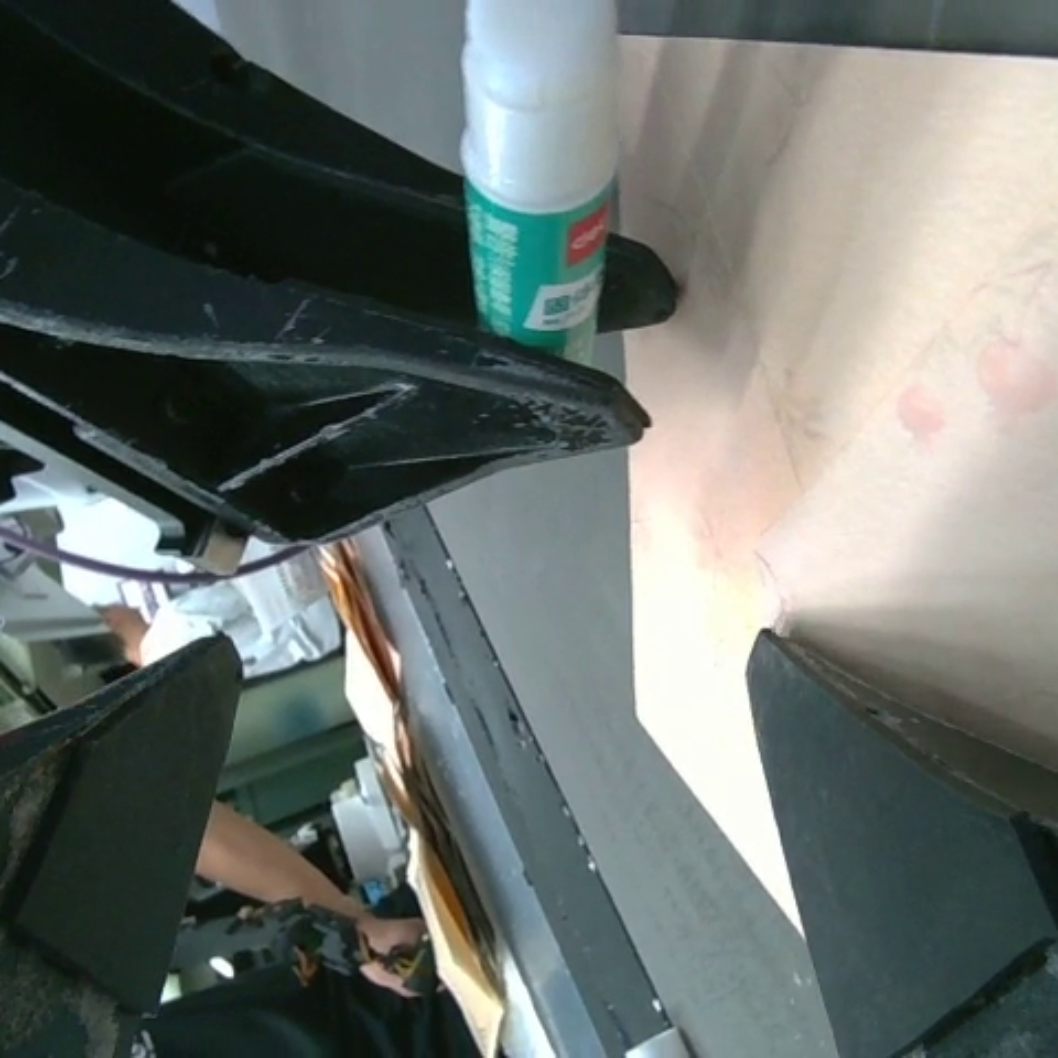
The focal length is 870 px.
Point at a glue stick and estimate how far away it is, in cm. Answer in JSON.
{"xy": [538, 56], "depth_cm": 8.9}
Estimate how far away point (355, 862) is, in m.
1.092
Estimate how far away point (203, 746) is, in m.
0.131
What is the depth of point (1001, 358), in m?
0.091
